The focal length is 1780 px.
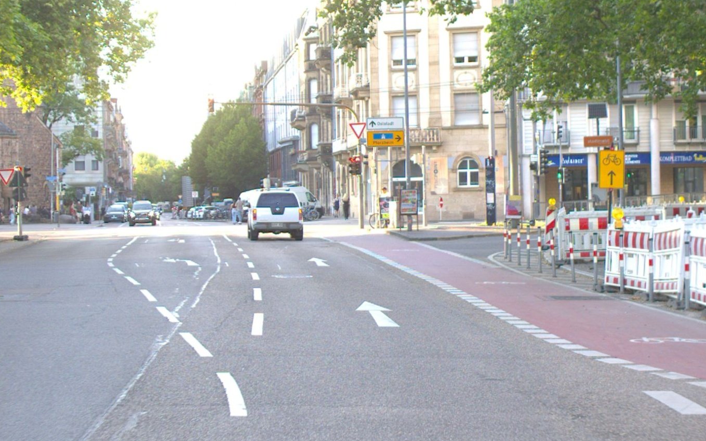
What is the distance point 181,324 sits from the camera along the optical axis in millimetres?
21115

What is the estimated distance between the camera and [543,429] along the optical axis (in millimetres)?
12245

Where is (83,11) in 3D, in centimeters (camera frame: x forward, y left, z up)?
(6339, 962, 740)

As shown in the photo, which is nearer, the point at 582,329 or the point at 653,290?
the point at 582,329

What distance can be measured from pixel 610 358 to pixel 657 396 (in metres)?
3.13

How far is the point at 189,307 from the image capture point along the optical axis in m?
24.4

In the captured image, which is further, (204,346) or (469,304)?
(469,304)

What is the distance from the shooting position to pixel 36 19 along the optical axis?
5472 cm

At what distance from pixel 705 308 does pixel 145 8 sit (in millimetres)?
53165

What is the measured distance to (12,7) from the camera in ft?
169

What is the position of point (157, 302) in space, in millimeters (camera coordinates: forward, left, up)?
(25818, 2848, -1176)

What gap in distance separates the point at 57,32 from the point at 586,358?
4138cm

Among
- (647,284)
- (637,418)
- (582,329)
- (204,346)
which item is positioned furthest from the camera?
(647,284)

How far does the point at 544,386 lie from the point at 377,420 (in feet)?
8.94

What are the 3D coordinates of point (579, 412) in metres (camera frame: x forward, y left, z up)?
(13.35, -1.69, -1.42)

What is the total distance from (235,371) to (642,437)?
491 cm

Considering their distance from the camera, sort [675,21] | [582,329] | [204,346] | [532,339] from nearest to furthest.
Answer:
[204,346]
[532,339]
[582,329]
[675,21]

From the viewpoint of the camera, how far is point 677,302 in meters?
26.4

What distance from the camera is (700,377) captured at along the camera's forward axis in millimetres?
15757

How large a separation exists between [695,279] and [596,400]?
10872 mm

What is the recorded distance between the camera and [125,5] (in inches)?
2504

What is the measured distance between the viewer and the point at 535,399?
1408 cm

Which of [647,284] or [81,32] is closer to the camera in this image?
[647,284]
